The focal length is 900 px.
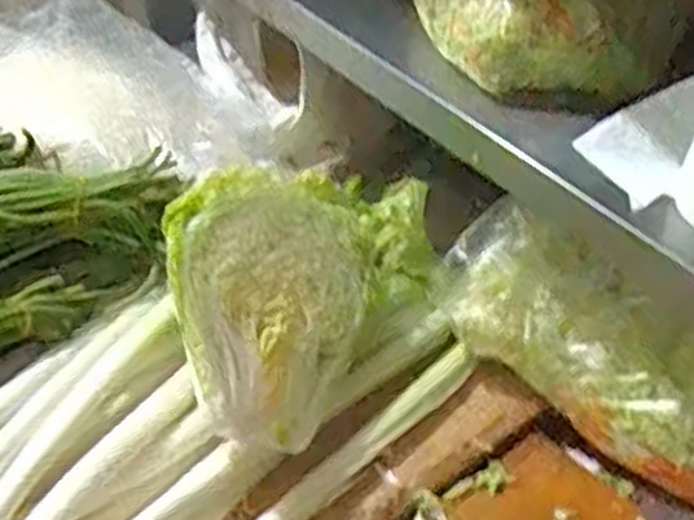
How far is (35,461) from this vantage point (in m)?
0.679

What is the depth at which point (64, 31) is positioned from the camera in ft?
3.990

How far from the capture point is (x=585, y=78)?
738 millimetres

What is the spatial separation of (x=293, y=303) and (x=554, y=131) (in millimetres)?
257

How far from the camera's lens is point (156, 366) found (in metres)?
0.767

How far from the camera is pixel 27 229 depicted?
0.794 metres

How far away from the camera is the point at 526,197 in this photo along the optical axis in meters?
0.788

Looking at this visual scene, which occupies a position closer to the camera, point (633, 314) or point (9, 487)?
point (9, 487)

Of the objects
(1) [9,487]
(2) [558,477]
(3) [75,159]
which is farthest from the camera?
(3) [75,159]

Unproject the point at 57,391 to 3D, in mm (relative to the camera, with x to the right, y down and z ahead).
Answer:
(-231, 105, 729)

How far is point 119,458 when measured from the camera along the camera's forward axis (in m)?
0.702

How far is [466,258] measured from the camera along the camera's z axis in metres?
0.810

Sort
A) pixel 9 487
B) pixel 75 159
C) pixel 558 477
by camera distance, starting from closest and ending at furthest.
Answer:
pixel 9 487, pixel 558 477, pixel 75 159

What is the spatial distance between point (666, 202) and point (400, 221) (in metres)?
0.272

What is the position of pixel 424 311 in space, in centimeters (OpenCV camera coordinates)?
(7.1, 4.7, 82.5)

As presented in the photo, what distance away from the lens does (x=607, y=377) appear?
0.764 m

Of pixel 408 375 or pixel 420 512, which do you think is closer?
pixel 420 512

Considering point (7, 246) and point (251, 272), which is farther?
point (7, 246)

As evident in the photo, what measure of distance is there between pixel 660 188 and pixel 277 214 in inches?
11.70

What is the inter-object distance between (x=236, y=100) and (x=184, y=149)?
118mm

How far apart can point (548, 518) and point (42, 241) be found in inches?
19.19

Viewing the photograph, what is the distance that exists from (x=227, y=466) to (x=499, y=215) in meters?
0.318

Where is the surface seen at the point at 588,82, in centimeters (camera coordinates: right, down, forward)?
(19.8, -14.6, 74.0)
